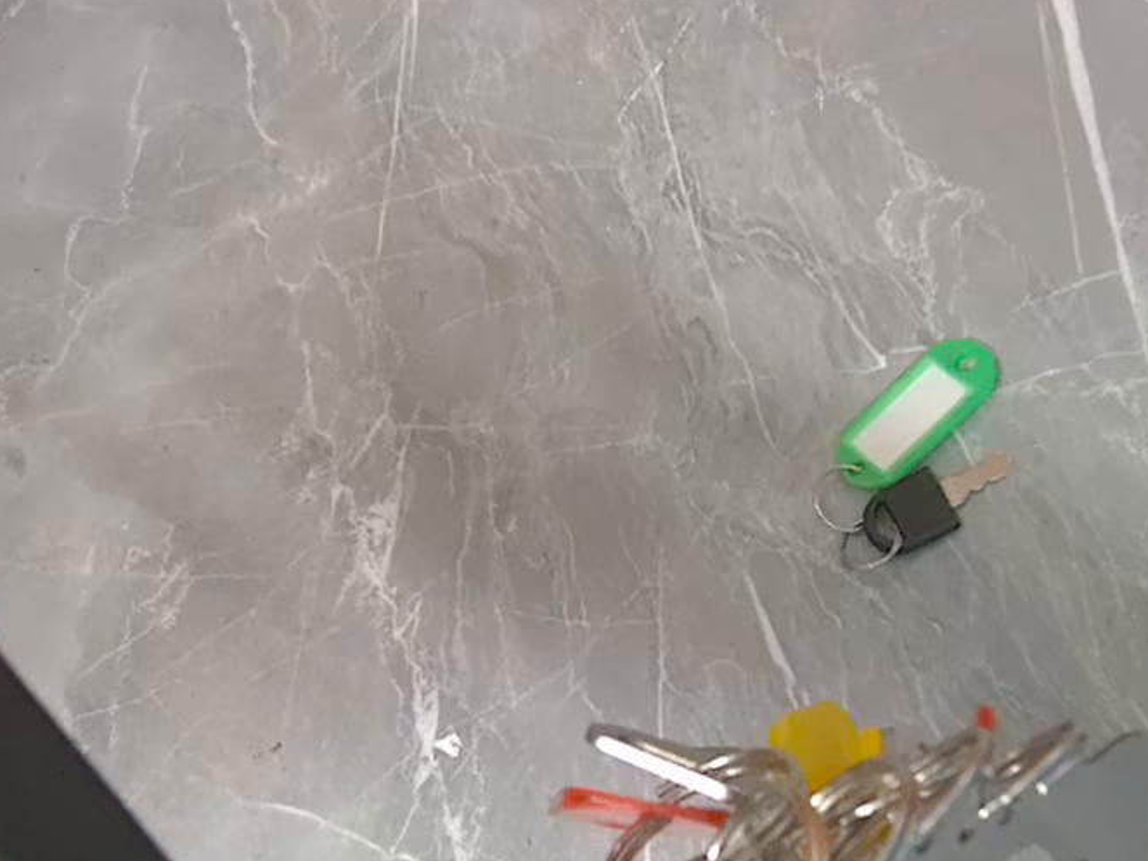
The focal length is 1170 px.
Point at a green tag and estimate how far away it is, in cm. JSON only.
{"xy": [949, 380], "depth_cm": 31.0}
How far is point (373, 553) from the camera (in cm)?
34.4
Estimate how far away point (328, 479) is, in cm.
35.6
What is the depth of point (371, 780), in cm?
32.0
